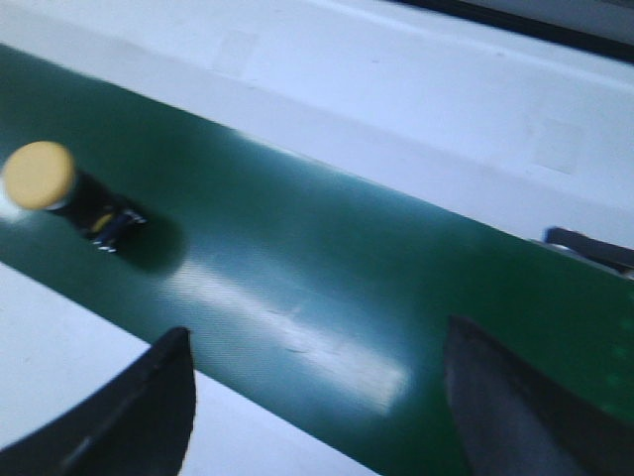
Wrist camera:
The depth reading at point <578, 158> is 356mm.
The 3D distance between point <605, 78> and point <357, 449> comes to 327mm.
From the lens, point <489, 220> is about 347mm away.
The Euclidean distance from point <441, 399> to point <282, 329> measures 91mm.
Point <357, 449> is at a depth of 249mm.
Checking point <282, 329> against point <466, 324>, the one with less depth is point <466, 324>.
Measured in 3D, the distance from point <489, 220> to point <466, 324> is 258mm.
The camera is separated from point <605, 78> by 375mm.
